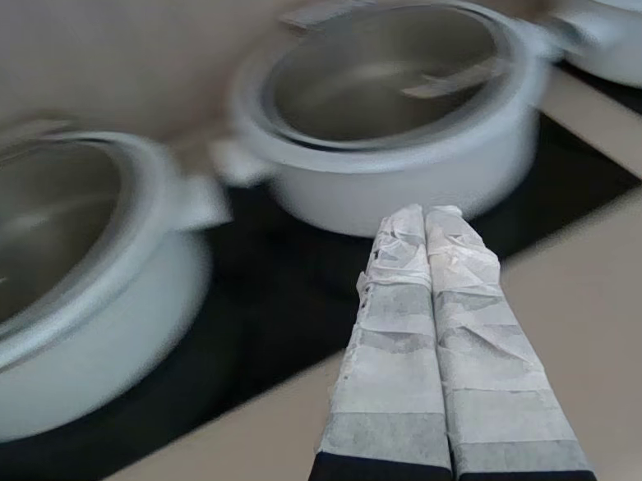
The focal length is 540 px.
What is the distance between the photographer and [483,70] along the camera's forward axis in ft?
1.90

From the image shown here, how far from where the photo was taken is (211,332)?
558mm

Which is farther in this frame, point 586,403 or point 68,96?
point 68,96

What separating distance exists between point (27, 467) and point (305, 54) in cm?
54.1

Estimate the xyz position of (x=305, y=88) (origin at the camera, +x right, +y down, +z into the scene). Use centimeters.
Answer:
(-1.8, -19.6, 70.3)

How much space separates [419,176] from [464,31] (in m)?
0.23

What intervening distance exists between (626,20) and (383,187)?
1.218 feet

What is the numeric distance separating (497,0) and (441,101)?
32.8cm

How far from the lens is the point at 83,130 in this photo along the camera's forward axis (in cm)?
75.1

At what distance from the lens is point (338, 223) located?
57.7cm

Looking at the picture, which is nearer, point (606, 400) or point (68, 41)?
point (606, 400)

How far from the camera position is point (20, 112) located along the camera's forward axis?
2.331ft

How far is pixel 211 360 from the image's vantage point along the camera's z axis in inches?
21.03

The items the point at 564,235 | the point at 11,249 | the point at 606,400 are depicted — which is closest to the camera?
the point at 606,400

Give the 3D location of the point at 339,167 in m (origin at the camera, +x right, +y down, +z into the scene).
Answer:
(0.019, -0.066, 0.495)

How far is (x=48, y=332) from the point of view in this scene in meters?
0.45

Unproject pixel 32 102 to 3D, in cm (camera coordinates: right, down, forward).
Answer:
(-35.4, -17.1, 71.0)

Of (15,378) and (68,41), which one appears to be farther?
(68,41)

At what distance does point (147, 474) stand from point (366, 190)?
319 millimetres

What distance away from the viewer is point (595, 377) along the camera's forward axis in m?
0.43

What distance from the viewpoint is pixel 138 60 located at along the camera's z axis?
2.385 feet

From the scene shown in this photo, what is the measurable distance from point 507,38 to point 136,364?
50.3 cm

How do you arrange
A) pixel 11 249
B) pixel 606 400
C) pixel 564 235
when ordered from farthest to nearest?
pixel 11 249, pixel 564 235, pixel 606 400
